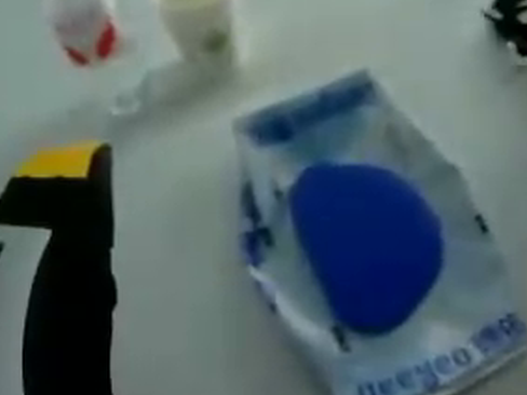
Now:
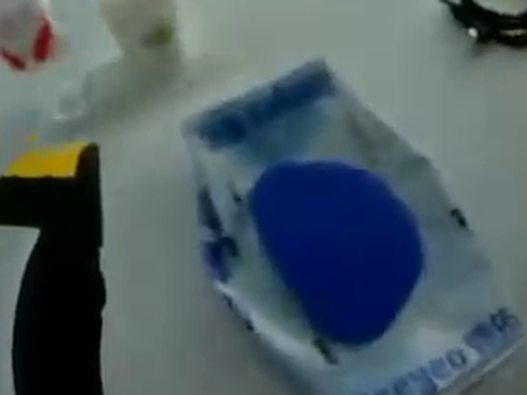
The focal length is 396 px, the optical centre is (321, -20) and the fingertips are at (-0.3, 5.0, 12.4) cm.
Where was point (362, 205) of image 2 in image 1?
[390, 207]
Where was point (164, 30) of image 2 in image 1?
[221, 37]
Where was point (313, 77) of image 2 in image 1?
[357, 86]
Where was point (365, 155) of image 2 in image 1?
[399, 160]
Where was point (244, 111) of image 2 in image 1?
[291, 114]
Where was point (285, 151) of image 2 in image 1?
[326, 153]
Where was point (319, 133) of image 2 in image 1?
[358, 138]
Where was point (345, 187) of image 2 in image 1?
[377, 189]
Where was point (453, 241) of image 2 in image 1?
[473, 245]
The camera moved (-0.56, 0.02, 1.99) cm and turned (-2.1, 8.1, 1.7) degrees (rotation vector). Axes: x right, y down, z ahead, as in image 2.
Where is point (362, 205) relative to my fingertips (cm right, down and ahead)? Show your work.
Match in image 1: (390, 207)
Lens distortion: too large to triangulate
Depth ≈ 18.4 cm
Right of the camera ≈ 2.2 cm
Down from the camera ≈ 11.9 cm
Offset = (right, down, depth) - fingertips = (2.2, 11.9, 18.4) - (-0.3, 5.0, 12.4) = (2.5, 6.9, 6.0) cm
If I closed now, would that point be between the fingertips? no
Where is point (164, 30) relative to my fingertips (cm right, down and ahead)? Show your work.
Match in image 1: (221, 37)
Lens distortion: small
Without the rotation = (221, 37) rotated by (2.1, -8.1, -1.7) degrees = (161, 28)
Disparity in x = 161 - 164 = -3 px, too small to triangulate
Depth ≈ 25.7 cm
Right of the camera ≈ -10.8 cm
Down from the camera ≈ 3.5 cm
Offset = (right, down, depth) - fingertips = (-10.8, 3.5, 25.7) - (-0.3, 5.0, 12.4) = (-10.5, -1.5, 13.3) cm
If I closed now, would that point be between the fingertips? no
